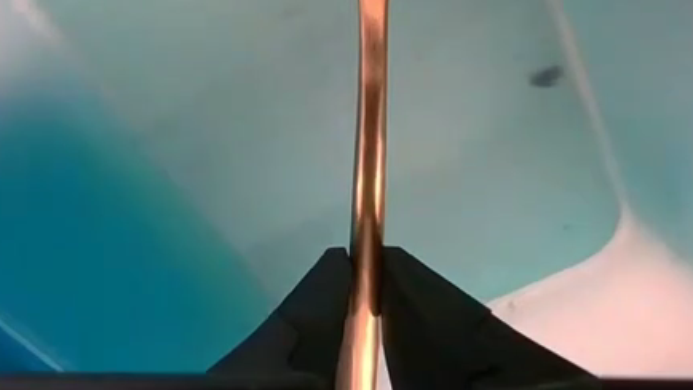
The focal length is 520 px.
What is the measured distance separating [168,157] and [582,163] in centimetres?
12.0

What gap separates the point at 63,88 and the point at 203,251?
0.063 metres

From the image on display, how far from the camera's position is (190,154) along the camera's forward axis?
0.471 feet

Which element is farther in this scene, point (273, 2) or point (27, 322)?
point (27, 322)

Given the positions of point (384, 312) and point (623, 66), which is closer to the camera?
point (384, 312)

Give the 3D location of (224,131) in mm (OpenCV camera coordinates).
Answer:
(-34, -17, 141)

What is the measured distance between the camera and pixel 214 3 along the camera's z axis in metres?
0.123

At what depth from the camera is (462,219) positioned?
0.163m

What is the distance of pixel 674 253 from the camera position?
17.8 cm

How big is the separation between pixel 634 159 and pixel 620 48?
0.036m

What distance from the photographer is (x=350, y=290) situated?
8.5 centimetres

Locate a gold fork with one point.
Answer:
(371,125)

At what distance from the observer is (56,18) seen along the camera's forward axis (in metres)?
0.121

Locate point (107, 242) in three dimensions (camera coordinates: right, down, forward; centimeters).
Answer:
(-7.5, 1.5, 15.7)

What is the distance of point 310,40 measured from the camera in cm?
13.0

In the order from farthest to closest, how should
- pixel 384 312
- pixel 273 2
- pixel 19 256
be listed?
1. pixel 19 256
2. pixel 273 2
3. pixel 384 312

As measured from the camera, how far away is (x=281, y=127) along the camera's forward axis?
14.2 centimetres

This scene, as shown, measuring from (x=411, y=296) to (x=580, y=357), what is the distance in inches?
5.94

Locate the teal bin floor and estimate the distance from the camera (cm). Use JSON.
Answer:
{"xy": [198, 95], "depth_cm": 13.5}
